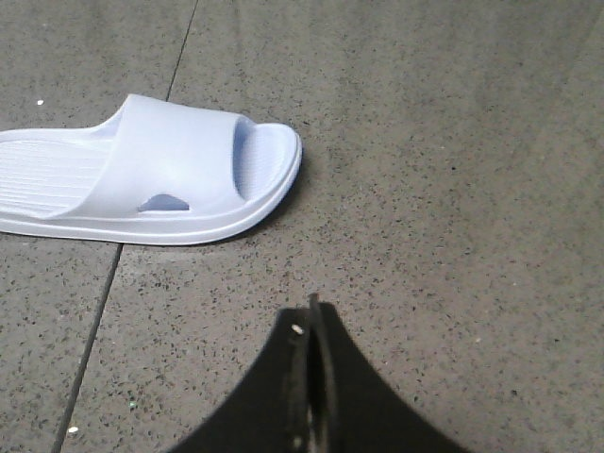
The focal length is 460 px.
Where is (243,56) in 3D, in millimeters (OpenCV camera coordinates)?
(-56, -160, 468)

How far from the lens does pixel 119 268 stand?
300 mm

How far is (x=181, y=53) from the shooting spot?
0.47m

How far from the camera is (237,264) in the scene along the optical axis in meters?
0.30

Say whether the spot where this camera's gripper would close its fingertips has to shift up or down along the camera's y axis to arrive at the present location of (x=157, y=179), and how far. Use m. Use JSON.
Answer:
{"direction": "up", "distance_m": 0.054}

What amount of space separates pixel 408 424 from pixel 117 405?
0.22m

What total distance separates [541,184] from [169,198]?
26.9 cm

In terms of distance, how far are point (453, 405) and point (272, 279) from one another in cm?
12.4

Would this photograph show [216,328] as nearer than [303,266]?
Yes

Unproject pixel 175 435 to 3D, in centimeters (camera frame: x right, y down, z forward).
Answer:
(-6.2, 11.0, 23.4)

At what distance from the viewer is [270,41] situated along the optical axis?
1.597 feet

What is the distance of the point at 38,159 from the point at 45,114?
0.09 meters

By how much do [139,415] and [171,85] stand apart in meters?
0.30

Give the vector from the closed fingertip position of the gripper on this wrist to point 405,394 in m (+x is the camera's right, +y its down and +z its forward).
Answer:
(0.053, 0.063, 0.131)

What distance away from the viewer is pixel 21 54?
0.47 meters

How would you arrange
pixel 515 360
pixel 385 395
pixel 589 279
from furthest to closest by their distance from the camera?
1. pixel 589 279
2. pixel 515 360
3. pixel 385 395

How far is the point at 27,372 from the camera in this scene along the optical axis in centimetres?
25.5

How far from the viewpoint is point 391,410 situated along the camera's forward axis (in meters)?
0.07

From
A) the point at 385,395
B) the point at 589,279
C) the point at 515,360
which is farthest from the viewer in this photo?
the point at 589,279

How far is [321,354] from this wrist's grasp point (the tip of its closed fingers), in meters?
0.03

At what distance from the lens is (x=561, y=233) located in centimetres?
31.9

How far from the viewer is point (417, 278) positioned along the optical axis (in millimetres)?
295

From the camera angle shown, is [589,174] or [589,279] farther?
[589,174]

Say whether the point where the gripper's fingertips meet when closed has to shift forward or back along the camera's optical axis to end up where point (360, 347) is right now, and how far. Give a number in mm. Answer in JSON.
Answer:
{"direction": "forward", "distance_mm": 148}

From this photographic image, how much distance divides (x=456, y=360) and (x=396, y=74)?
286 millimetres

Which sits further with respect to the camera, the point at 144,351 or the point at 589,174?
the point at 589,174

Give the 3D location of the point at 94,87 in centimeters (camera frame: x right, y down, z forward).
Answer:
(-18.7, -11.8, 43.0)
